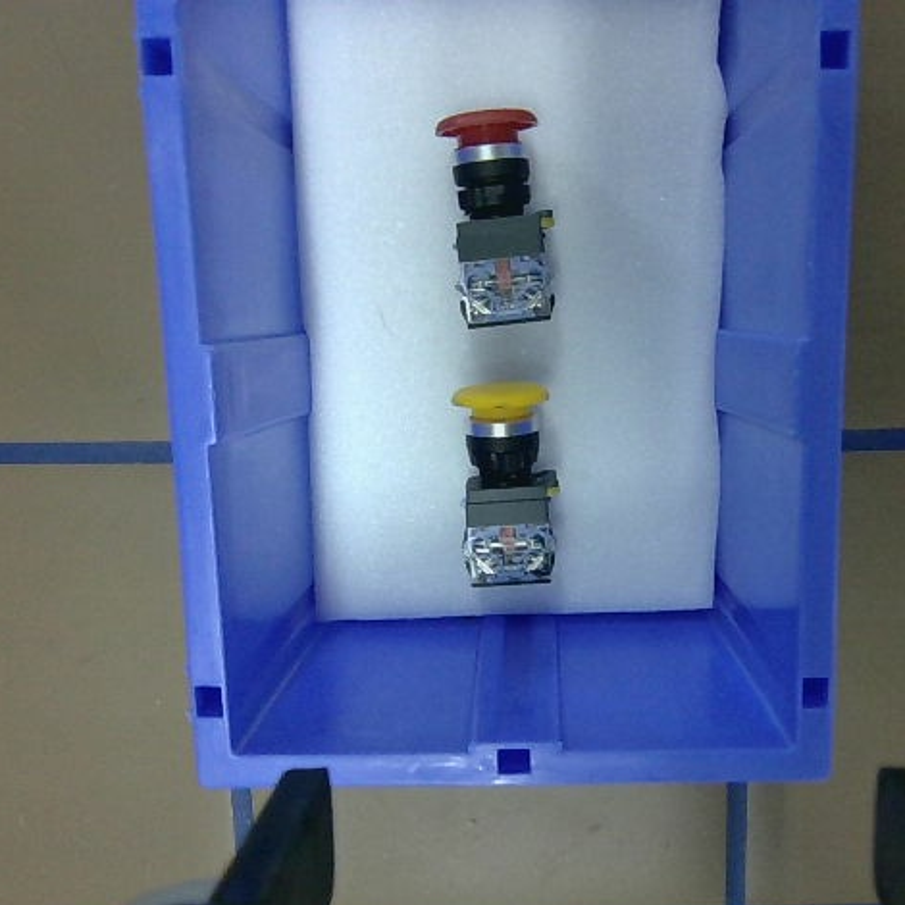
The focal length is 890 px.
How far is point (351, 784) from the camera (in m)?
0.283
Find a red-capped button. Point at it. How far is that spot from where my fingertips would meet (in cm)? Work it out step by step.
Where the fingertips would meet: pixel (611, 786), depth ≈ 16.0 cm
Red-capped button: pixel (484, 126), depth ≈ 32.2 cm
Forward = object depth - fingertip depth = 32.2 - 16.0 = 16.2 cm
Right of the fingertips ≈ -3.3 cm
Down from the fingertips ≈ -18.0 cm
Distance = √(forward² + right² + down²) = √(16.2² + (-3.3)² + (-18.0)²) = 24.4 cm
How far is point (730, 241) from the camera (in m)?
0.348
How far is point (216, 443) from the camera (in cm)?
26.9
